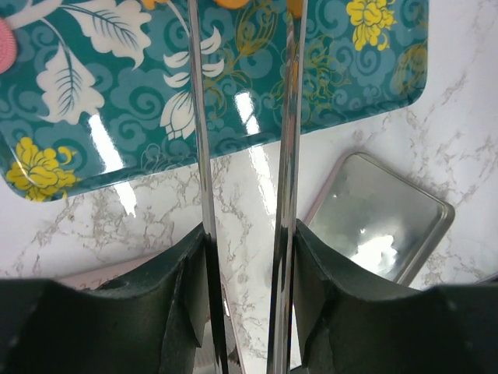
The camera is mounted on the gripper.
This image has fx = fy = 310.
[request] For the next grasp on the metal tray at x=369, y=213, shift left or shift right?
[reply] Right, judging by the image.
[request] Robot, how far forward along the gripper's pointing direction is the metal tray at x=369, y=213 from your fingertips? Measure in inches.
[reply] 5 in more.
